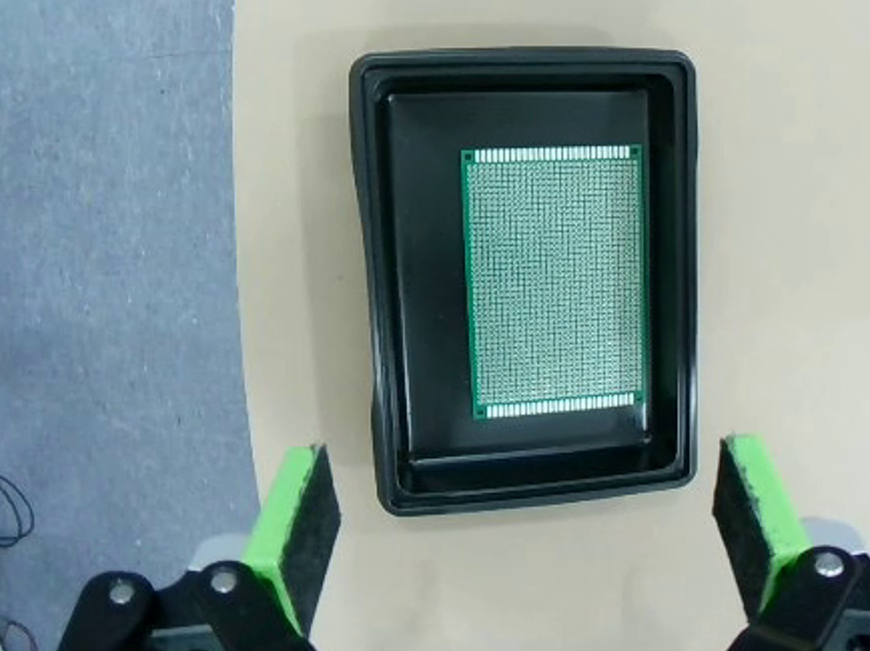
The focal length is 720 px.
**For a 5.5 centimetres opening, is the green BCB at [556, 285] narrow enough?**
No.

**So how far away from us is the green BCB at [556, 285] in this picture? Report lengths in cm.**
31.7 centimetres.

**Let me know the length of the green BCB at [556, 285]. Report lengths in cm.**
11.9 centimetres.

